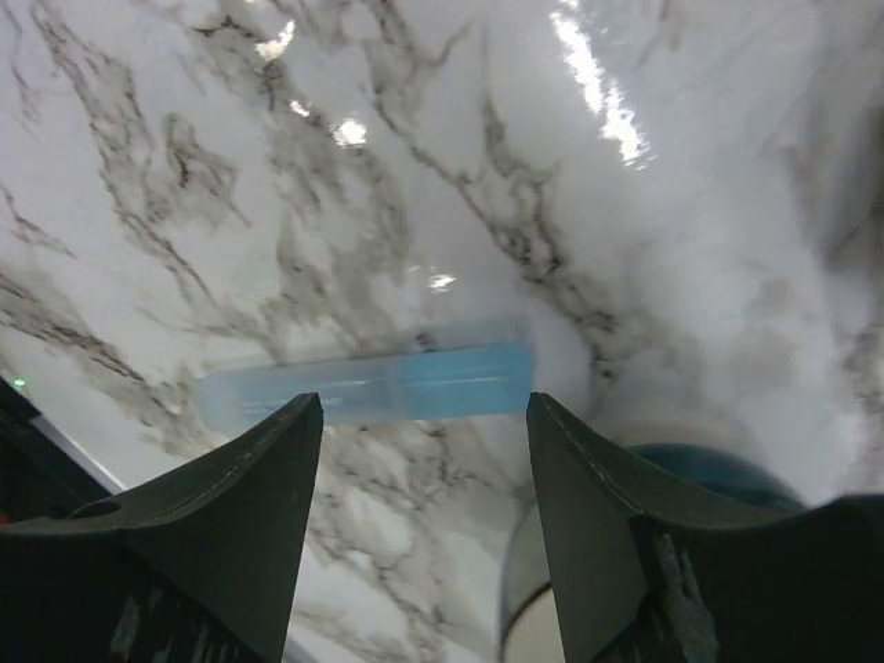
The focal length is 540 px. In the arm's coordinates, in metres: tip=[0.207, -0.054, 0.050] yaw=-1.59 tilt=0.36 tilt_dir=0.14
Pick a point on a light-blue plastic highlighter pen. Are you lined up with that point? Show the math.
Light-blue plastic highlighter pen: pixel (373, 388)
Spot straight below the gripper: (432, 344)
Gap right in the picture ≈ -0.019 m
Gap up in the picture ≈ -0.012 m
Picture right, in the arm's axes = (cos(yaw), sin(yaw)) = (cos(-1.59), sin(-1.59)) = (-0.019, -1.000)
Picture up, in the arm's axes = (-sin(yaw), cos(yaw)) = (1.000, -0.019)
Move = gap right × picture right + gap up × picture up = -0.019 × (-0.019, -1.000) + (-0.012) × (1.000, -0.019) = (-0.012, 0.019) m
New position = tip + move = (0.207, -0.054) + (-0.012, 0.019) = (0.195, -0.035) m
Distance to move = √((-0.012)² + 0.019²) = 0.022 m
Lined up (within 0.02 m)? 0.022 ≥ 0.02, so no
